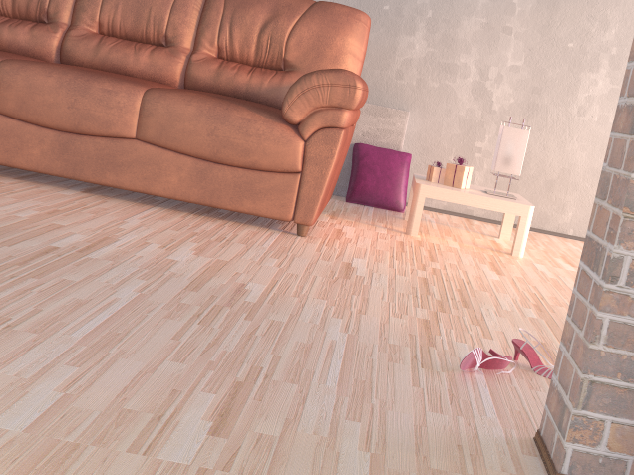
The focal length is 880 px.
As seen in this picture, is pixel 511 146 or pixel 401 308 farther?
pixel 511 146

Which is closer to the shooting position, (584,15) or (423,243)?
(423,243)

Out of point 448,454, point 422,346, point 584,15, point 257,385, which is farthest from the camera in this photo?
point 584,15

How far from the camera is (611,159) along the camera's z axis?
153 cm

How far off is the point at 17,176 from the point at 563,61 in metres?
2.97

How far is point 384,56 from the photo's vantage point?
196 inches

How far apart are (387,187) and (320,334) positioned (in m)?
2.66

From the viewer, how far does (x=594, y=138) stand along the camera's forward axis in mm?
4931

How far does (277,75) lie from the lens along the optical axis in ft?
13.0

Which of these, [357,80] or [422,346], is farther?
[357,80]

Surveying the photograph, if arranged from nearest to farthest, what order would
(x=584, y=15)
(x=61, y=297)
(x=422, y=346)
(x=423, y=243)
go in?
(x=61, y=297)
(x=422, y=346)
(x=423, y=243)
(x=584, y=15)

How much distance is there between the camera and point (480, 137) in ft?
16.4

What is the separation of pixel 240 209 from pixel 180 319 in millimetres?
1385

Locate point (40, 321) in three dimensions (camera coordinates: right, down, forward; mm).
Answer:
(-565, 172, 1854)

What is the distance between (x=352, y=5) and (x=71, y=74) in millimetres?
2021

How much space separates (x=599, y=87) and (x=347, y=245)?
226 centimetres

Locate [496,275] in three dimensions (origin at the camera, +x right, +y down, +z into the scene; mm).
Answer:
(695, 146, 3375)

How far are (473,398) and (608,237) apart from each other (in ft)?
1.80

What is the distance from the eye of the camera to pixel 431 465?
146 centimetres

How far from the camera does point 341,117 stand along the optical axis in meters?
3.31

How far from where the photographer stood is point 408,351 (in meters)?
2.12

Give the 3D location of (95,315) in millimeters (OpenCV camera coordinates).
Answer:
(-481, 170, 1960)

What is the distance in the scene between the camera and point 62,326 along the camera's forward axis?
1848mm
